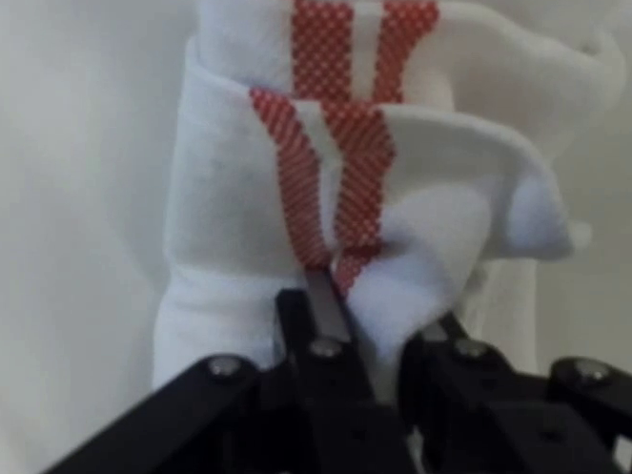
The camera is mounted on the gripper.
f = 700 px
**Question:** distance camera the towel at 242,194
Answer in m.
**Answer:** 0.144

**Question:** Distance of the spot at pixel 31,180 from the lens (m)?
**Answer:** 0.176

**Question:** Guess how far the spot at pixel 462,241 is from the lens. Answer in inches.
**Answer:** 5.6

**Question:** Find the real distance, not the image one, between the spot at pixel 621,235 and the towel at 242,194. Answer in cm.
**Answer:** 10.7

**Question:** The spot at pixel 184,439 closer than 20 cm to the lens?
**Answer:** yes

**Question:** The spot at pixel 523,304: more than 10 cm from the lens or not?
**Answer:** yes

